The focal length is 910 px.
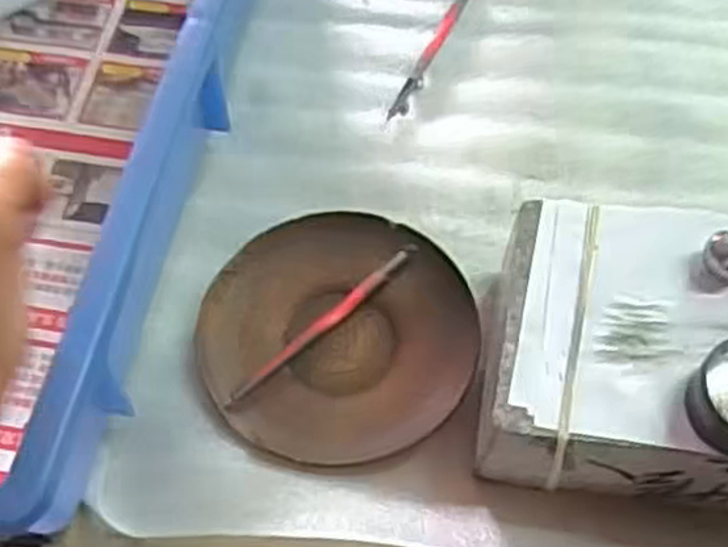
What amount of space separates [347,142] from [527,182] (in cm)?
8.7

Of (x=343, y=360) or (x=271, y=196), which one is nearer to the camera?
(x=343, y=360)

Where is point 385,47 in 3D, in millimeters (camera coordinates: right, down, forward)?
(11, -113, 478)

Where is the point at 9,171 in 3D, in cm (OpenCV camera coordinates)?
(-9.9, -2.8, 26.2)

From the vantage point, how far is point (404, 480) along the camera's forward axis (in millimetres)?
357

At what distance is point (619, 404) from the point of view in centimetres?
31.5

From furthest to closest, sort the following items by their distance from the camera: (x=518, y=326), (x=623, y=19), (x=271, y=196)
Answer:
(x=623, y=19) > (x=271, y=196) > (x=518, y=326)

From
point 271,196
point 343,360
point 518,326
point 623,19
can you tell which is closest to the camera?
point 518,326

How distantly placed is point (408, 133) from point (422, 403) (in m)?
0.143

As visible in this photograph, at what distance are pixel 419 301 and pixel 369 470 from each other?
0.078 metres

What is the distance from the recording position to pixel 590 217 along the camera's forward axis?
1.152ft

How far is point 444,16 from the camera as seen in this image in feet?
1.606

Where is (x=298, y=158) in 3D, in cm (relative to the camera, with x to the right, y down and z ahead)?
(-3.0, -5.3, 43.9)

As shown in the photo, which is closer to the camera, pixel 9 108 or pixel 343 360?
pixel 343 360

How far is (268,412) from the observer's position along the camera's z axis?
36.7 cm

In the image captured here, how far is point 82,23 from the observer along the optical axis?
0.488m

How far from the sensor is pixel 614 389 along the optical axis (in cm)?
31.8

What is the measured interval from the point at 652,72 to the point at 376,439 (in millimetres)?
239

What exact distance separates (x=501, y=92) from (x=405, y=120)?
0.051 meters

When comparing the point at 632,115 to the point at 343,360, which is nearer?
the point at 343,360

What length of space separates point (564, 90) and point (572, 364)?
0.185 m

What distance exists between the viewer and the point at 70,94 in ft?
1.516

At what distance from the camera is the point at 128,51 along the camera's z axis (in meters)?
0.476
